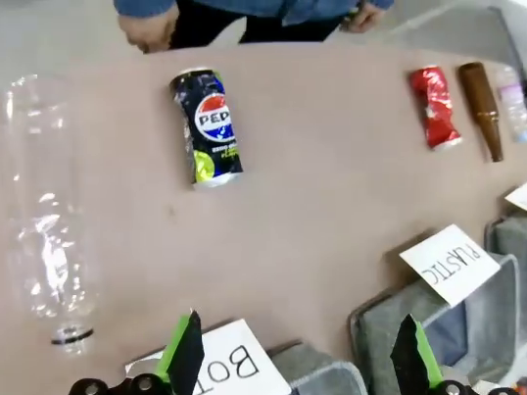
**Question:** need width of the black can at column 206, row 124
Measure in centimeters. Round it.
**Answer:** Somewhere near 4cm.

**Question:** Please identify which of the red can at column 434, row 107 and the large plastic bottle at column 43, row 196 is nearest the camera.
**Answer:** The large plastic bottle, it seems.

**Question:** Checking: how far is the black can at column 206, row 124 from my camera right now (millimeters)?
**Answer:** It's 311mm away.

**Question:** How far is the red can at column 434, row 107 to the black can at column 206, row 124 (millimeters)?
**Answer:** roughly 357mm

